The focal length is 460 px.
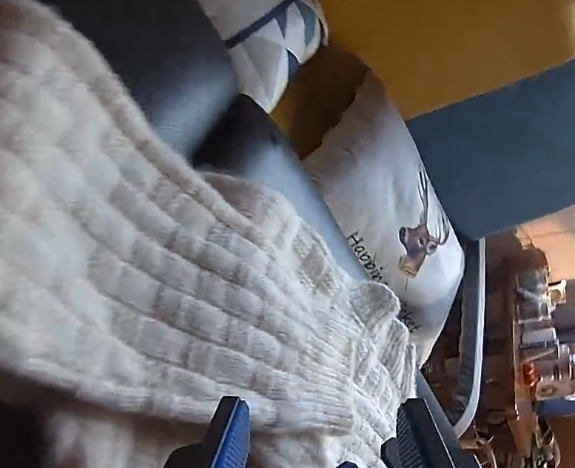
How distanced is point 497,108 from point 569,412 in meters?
1.72

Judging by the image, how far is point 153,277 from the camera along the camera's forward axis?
188mm

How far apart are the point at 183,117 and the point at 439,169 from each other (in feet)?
2.50

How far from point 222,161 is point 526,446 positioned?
1.53 metres

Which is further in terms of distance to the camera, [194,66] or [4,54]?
[194,66]

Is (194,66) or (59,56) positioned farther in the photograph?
(194,66)

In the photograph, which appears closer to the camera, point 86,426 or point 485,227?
point 86,426

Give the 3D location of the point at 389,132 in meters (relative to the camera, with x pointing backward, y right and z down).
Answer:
(-0.771, 0.175, -0.180)

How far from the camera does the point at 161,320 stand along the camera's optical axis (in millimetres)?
187

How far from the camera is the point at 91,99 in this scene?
16.4 cm

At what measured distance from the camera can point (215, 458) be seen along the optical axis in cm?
9.2

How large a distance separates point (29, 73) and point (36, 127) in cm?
2.1

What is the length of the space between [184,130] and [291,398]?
6.74 inches

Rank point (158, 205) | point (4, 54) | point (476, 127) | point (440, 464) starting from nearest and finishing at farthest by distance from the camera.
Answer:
point (440, 464), point (4, 54), point (158, 205), point (476, 127)

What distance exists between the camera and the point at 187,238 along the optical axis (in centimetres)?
21.1

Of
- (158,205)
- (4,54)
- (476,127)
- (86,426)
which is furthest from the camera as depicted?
(476,127)

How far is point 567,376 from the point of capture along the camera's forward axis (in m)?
1.31

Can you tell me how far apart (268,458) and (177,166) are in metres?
0.16

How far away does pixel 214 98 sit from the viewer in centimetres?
30.0

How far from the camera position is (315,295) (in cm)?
32.1

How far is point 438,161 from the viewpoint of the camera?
3.001ft

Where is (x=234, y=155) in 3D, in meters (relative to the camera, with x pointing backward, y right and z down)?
(-0.306, -0.036, -0.054)

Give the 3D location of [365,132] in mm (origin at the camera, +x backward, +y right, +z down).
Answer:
(-744, 127, -170)
